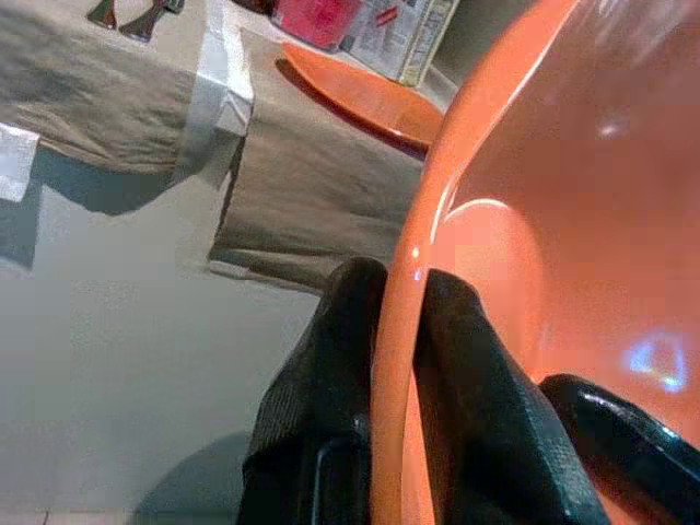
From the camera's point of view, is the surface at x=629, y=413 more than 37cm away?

no

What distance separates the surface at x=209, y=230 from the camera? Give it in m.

I'd estimate 0.434m.

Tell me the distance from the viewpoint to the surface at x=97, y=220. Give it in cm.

40.5cm or so.

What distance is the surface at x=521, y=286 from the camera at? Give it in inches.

6.0in.

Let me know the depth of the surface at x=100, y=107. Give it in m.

It's roughly 0.321m from the lens.

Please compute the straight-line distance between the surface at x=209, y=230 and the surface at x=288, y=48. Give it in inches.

About 7.8in.

